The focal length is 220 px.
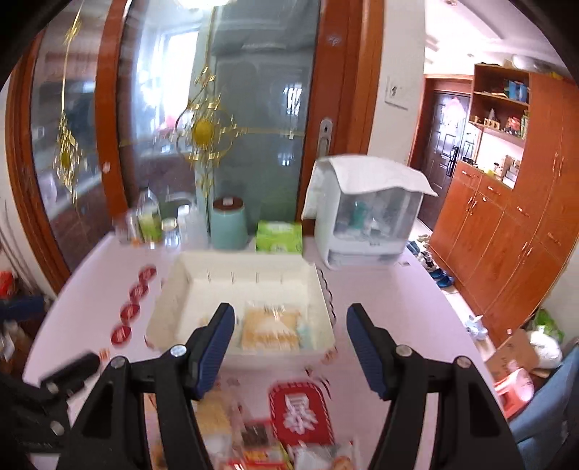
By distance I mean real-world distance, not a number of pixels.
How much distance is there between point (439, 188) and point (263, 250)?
278.1cm

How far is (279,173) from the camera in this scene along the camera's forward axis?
0.632 meters

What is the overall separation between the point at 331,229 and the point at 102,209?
92.6 cm

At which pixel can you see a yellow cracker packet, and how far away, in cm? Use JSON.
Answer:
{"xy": [269, 327], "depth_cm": 38.6}

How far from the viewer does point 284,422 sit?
27.1cm

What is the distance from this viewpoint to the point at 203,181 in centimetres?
60.5

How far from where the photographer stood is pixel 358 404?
300 millimetres

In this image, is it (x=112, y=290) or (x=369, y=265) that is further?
(x=369, y=265)

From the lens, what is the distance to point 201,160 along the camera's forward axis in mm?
565

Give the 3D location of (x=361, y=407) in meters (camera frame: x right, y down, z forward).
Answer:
(0.123, 0.273, 0.295)

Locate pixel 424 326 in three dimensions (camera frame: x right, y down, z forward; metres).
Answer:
(0.327, 0.189, 0.444)

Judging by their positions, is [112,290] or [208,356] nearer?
[208,356]

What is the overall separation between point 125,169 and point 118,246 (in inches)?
10.01

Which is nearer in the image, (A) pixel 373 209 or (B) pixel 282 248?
(A) pixel 373 209

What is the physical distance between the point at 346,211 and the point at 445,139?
274.6cm

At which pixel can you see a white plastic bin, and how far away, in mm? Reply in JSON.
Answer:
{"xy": [170, 289], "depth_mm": 397}

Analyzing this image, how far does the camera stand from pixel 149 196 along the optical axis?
0.534 metres

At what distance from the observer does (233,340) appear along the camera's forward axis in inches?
15.13

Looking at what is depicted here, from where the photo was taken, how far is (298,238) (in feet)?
1.955
